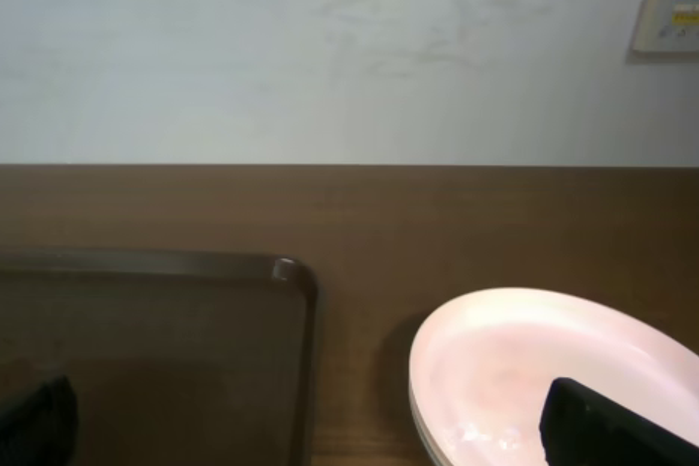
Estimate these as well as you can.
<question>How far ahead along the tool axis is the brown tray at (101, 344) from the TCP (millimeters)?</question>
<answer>204 millimeters forward.</answer>
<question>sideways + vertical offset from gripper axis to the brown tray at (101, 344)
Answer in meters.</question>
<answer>It's 0.147 meters to the left and 0.151 meters down.</answer>
